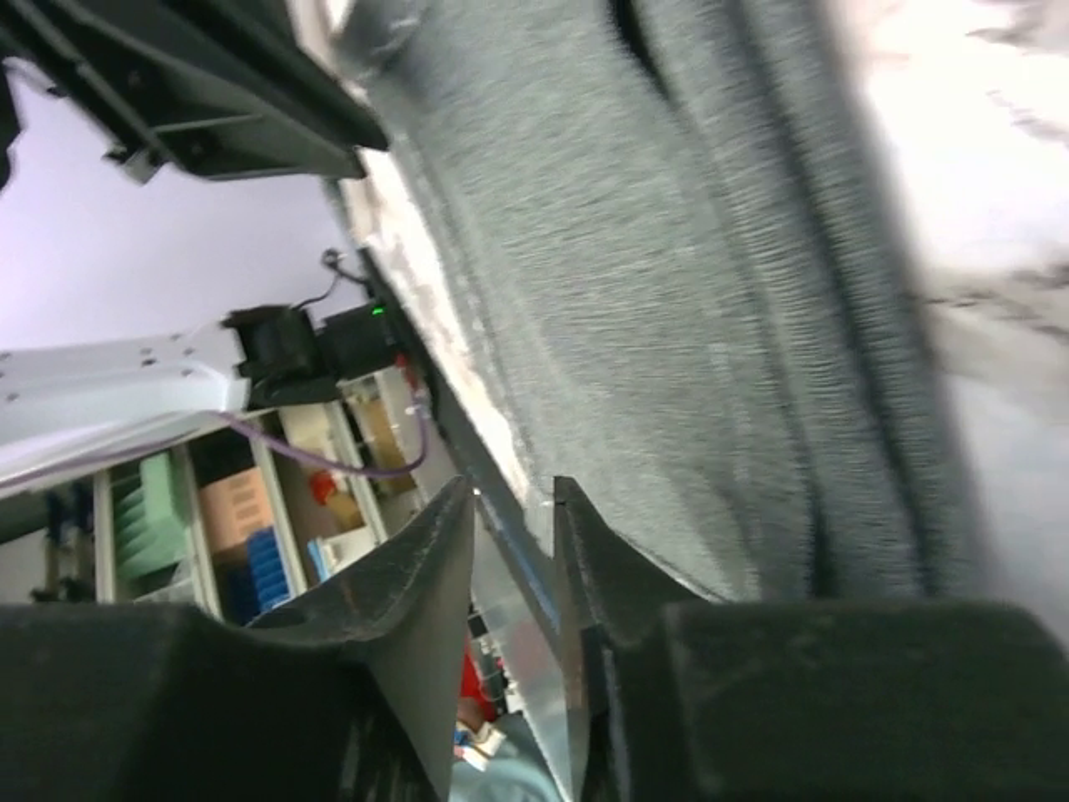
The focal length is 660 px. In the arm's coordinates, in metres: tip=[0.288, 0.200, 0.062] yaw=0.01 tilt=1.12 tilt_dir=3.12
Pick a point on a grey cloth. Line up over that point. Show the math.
Grey cloth: at (677, 288)
Going straight down, the gripper lands at: (695, 416)
Error right in the picture ~ -0.016 m
Error up in the picture ~ 0.029 m
Picture right, in the arm's axes = (cos(yaw), sin(yaw)) = (cos(0.01), sin(0.01)) = (1.000, 0.010)
Picture up, in the arm's axes = (-sin(yaw), cos(yaw)) = (-0.010, 1.000)
Move = error right * picture right + error up * picture up = -0.016 * (1.000, 0.010) + 0.029 * (-0.010, 1.000) = (-0.016, 0.029) m
New position = tip + move = (0.288, 0.200) + (-0.016, 0.029) = (0.272, 0.229) m
Length of the move = sqrt((-0.016)**2 + 0.029**2) = 0.033 m
Lined up before moving (within 0.02 m)? 0.033 >= 0.02, so no
